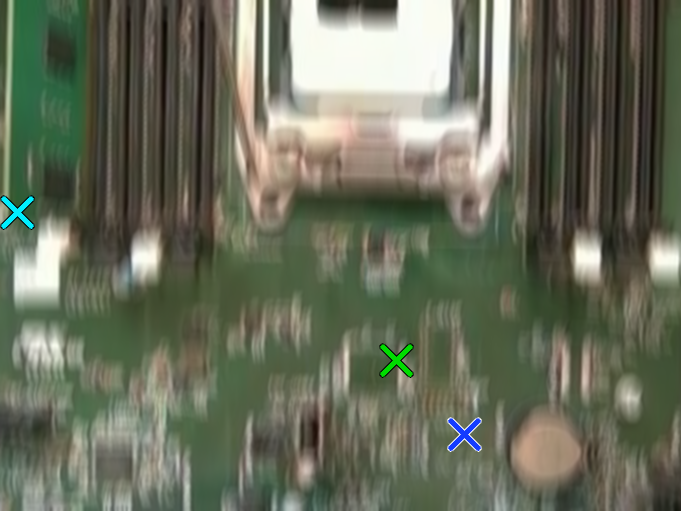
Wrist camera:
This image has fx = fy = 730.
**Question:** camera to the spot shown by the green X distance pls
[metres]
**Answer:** 0.204

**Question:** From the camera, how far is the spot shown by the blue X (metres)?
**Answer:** 0.203

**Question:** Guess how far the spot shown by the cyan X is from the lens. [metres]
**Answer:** 0.180

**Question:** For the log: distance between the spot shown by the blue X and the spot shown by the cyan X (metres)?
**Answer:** 0.130

